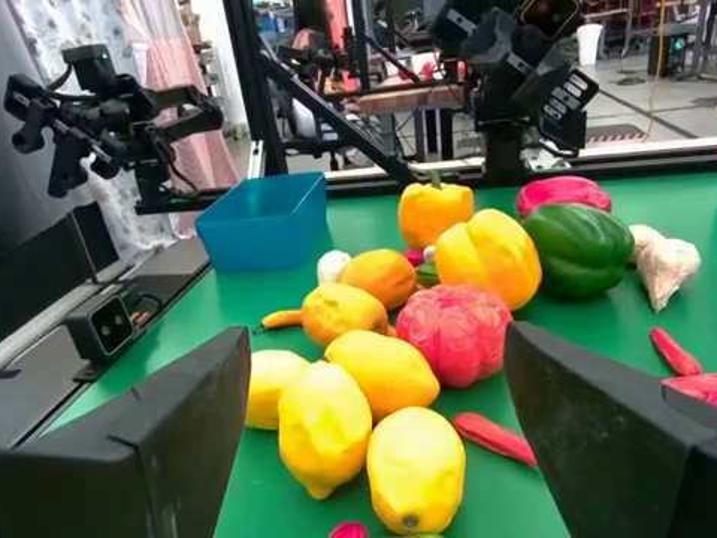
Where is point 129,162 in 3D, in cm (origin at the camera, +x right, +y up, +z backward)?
(-38.7, 18.0, -78.5)

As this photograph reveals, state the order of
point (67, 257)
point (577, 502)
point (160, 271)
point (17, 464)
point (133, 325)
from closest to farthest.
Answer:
point (17, 464) → point (577, 502) → point (133, 325) → point (160, 271) → point (67, 257)

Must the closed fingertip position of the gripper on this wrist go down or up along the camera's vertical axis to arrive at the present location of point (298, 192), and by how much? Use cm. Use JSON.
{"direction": "up", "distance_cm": 12.8}

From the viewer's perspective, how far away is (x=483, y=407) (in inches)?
12.79

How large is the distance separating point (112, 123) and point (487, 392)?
68.3cm

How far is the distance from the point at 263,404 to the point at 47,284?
2.30m

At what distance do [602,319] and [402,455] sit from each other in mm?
231

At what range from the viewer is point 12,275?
1966mm

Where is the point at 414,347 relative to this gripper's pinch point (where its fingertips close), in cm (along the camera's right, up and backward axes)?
(3.6, -3.6, -22.7)

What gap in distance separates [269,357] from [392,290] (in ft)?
0.47

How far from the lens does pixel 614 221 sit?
40.9 cm

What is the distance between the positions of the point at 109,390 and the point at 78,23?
247.1cm

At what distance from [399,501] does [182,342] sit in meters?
0.27

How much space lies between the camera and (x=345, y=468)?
0.26m

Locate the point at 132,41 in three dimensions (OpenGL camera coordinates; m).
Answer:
(-1.149, 1.156, -2.352)

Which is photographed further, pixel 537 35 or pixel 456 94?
pixel 456 94

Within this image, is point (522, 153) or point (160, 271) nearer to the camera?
point (160, 271)

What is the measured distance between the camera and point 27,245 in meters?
2.04

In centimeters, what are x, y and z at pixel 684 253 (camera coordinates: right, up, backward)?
(26.3, 1.3, -41.0)

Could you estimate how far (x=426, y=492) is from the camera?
23.5 centimetres

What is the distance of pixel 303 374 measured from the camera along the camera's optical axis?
0.28m

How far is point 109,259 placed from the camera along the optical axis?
2.51m

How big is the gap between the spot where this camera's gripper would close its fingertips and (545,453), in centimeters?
4.0

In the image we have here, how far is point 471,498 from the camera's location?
0.875ft

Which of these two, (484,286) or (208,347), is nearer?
(208,347)

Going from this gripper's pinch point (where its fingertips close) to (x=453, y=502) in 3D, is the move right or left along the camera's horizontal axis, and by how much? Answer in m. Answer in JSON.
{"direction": "right", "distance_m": 0.044}

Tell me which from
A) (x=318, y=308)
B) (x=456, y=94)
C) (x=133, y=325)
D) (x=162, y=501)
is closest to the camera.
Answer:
(x=162, y=501)
